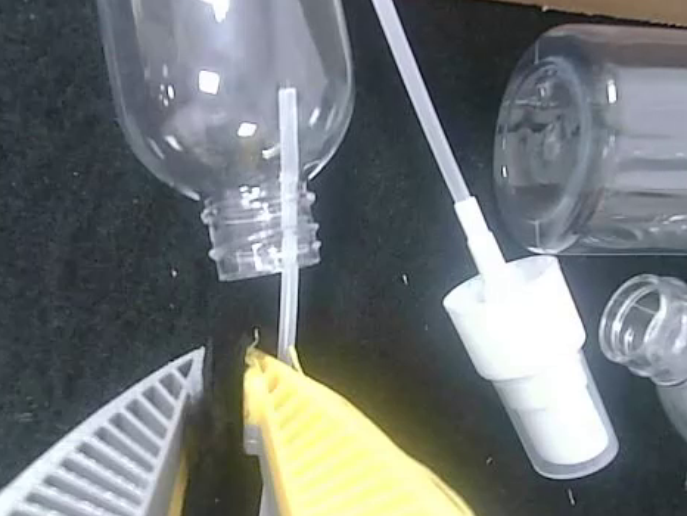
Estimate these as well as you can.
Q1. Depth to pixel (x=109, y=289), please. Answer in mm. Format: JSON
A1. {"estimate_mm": 140}

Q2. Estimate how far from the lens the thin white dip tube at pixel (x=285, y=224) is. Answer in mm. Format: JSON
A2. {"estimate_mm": 112}

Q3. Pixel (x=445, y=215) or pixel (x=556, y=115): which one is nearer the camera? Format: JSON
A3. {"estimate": "pixel (x=556, y=115)"}

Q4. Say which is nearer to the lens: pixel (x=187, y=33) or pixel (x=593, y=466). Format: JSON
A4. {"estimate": "pixel (x=187, y=33)"}

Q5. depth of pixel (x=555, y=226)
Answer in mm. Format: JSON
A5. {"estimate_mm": 130}

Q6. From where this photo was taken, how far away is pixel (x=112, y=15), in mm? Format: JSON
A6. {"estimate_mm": 113}

